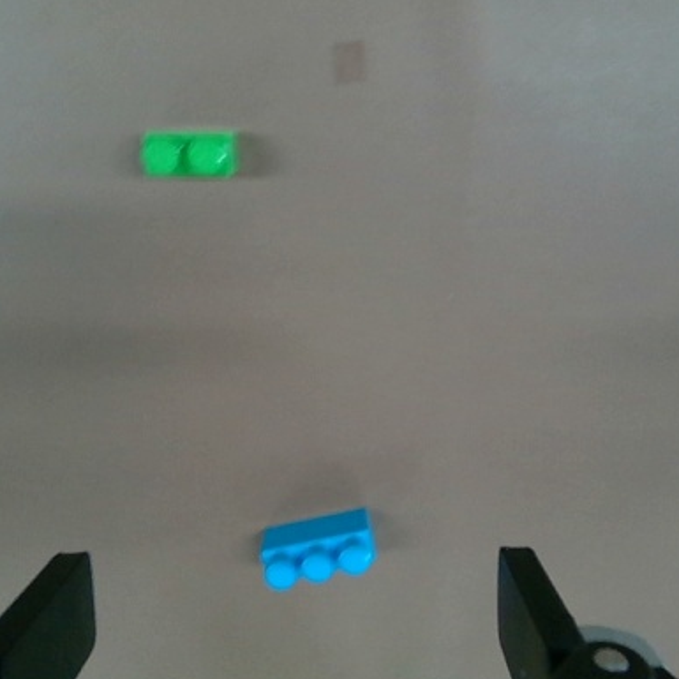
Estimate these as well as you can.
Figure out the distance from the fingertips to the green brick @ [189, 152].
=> 0.373 metres
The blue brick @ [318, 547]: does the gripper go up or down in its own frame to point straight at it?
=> down
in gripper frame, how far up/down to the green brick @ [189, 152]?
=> up: 0.141 metres
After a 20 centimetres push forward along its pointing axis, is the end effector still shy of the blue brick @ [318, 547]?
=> yes
